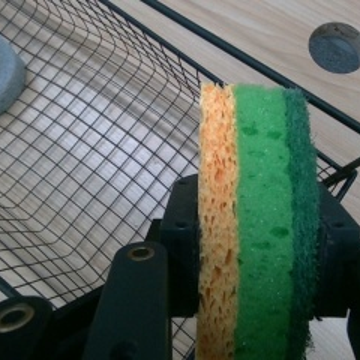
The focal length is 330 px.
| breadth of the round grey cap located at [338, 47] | 2.0in |
